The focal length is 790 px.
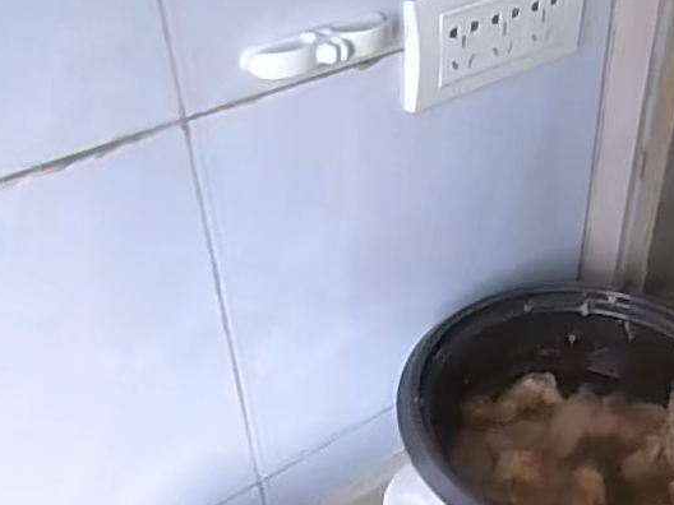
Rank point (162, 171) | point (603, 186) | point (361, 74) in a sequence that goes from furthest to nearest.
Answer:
point (603, 186) → point (361, 74) → point (162, 171)

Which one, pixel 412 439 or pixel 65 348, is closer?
pixel 65 348

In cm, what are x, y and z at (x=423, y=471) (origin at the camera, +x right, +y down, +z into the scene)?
(5.4, 13.8, 50.0)

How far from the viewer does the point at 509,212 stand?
621 millimetres

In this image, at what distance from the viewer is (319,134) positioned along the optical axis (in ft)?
1.599

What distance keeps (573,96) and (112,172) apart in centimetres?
35.7

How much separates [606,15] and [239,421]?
1.296ft

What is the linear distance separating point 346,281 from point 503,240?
5.84 inches

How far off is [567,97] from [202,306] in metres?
0.317

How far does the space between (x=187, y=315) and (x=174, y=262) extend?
4.0cm

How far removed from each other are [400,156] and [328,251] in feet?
0.262

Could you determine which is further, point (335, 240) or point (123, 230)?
point (335, 240)

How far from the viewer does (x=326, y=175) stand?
501mm

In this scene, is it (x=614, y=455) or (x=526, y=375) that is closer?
(x=614, y=455)

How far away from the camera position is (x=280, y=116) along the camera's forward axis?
18.36 inches

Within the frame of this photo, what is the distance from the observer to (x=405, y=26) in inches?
18.71

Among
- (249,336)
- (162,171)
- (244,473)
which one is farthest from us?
(244,473)

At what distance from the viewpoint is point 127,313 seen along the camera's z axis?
468mm

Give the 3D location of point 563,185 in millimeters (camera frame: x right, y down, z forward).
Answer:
(186, -55, 646)

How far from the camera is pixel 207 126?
43.9cm

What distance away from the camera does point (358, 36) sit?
441mm

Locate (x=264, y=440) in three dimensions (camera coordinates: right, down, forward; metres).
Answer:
(-0.054, 0.140, 0.590)

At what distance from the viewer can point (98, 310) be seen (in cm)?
45.7
